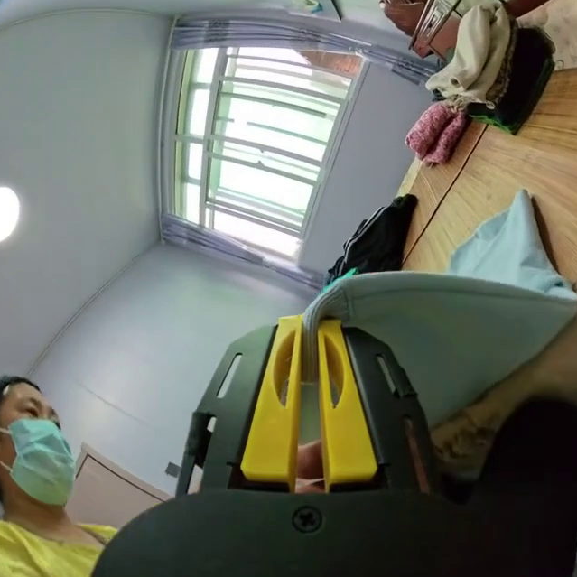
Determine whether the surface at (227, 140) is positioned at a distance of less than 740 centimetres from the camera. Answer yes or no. yes
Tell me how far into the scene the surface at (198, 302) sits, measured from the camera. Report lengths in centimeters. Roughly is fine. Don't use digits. three hundred eighty-seven centimetres
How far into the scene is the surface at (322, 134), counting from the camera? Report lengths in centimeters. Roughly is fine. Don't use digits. three hundred twelve centimetres
